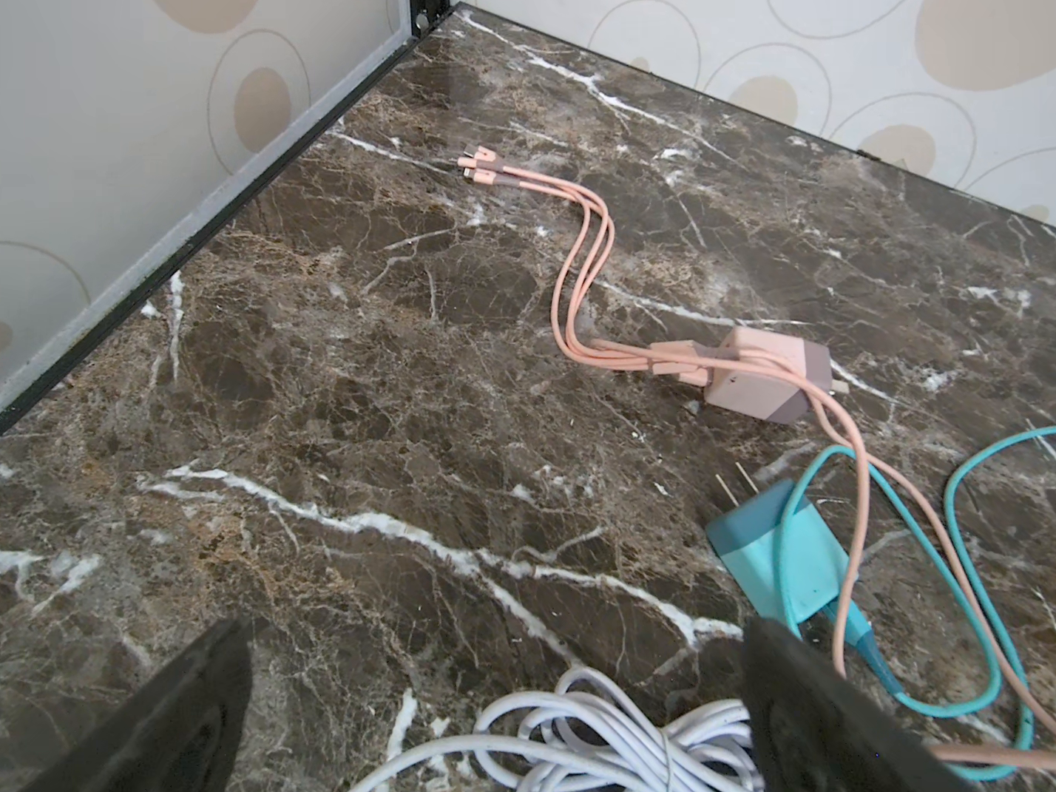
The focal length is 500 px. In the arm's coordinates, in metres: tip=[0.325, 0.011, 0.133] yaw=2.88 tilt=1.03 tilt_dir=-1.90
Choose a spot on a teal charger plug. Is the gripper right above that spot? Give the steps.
Teal charger plug: pixel (811, 557)
Spot straight below the gripper: (456, 680)
Offset right in the picture ≈ 0.147 m
Offset up in the picture ≈ 0.038 m
Picture right, in the arm's axes = (cos(yaw), sin(yaw)) = (cos(2.88), sin(2.88)) = (-0.966, 0.259)
Picture up, in the arm's axes = (-sin(yaw), cos(yaw)) = (-0.259, -0.966)
Move = offset right × picture right + offset up × picture up = 0.147 × (-0.966, 0.259) + 0.038 × (-0.259, -0.966) = (-0.152, 0.001) m
Goal = tip + move = (0.325, 0.011) + (-0.152, 0.001) = (0.173, 0.012) m
Distance to move = √((-0.152)² + 0.001²) = 0.152 m
Lined up (within 0.02 m)? 0.152 ≥ 0.02, so no
